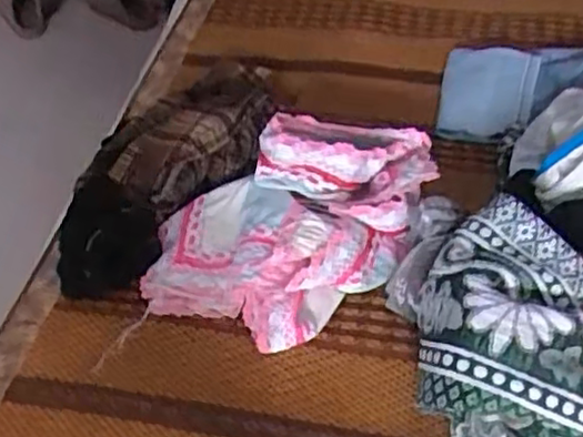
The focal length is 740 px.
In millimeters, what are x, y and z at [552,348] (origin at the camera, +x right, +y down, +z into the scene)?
(195, 98, 552)

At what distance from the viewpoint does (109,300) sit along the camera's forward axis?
29.11 inches

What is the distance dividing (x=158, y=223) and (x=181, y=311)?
131 mm

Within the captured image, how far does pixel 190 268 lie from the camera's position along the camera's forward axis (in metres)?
0.75

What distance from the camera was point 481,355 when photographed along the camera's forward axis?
1.774ft

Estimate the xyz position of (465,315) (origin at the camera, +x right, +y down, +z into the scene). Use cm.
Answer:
(13.1, 7.4, 55.8)

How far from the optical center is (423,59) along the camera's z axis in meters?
1.02

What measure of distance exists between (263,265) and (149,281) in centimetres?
13.4

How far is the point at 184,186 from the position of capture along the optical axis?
792 mm

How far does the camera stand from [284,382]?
2.147 ft

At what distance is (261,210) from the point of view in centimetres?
75.5

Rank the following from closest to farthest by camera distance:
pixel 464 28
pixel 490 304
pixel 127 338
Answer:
1. pixel 490 304
2. pixel 127 338
3. pixel 464 28

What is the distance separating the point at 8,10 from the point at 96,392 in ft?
6.04

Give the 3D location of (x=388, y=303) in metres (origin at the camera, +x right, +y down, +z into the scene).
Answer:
(0.094, 0.084, 0.719)

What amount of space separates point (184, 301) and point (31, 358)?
157 mm

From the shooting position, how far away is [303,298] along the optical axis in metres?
0.72

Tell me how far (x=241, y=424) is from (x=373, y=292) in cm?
19.3

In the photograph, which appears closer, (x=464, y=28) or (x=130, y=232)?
(x=130, y=232)

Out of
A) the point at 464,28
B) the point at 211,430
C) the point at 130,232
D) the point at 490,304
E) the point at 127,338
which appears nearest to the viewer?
the point at 490,304

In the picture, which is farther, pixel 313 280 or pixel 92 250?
pixel 92 250

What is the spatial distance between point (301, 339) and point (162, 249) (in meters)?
0.18

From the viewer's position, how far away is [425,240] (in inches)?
26.84

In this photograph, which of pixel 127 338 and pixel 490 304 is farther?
pixel 127 338
